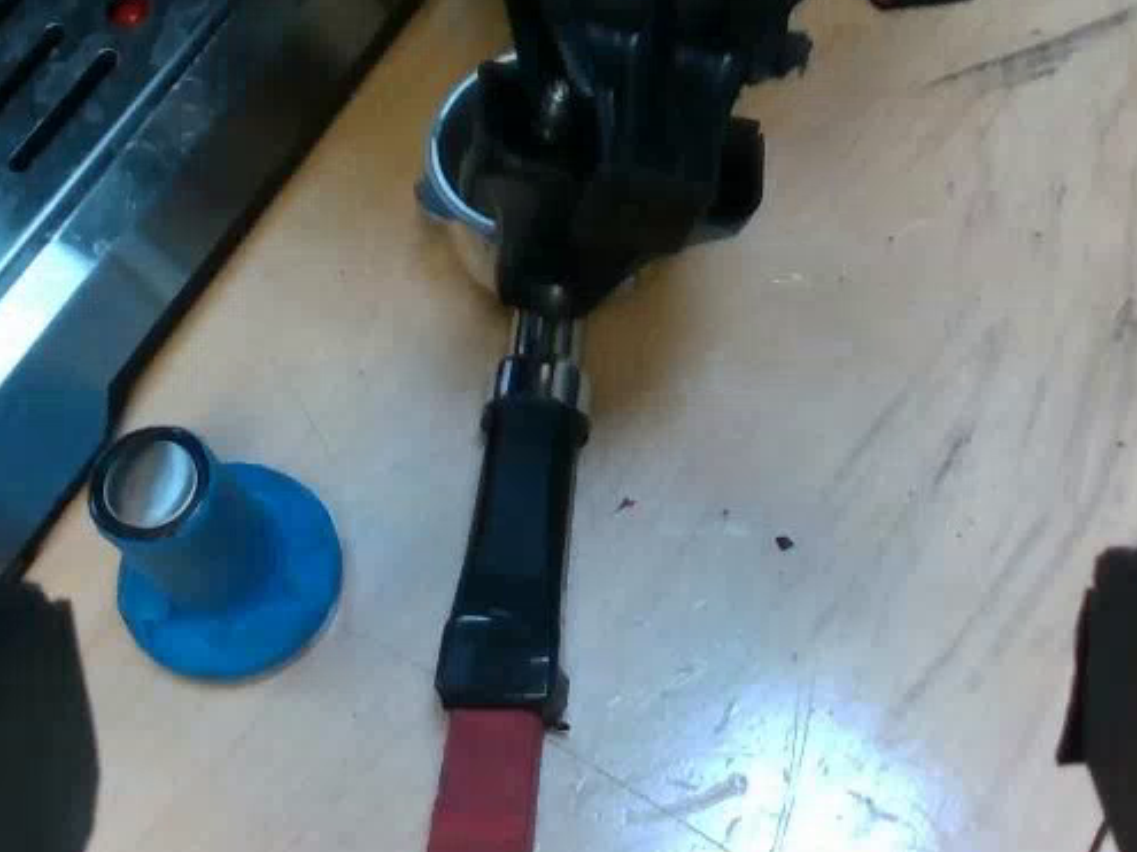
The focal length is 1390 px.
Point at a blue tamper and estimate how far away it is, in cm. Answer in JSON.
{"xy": [219, 559], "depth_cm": 28.6}
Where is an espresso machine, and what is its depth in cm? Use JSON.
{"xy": [12, 113], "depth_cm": 32.1}
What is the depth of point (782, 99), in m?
0.380
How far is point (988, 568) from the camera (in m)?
0.326
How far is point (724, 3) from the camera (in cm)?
24.2
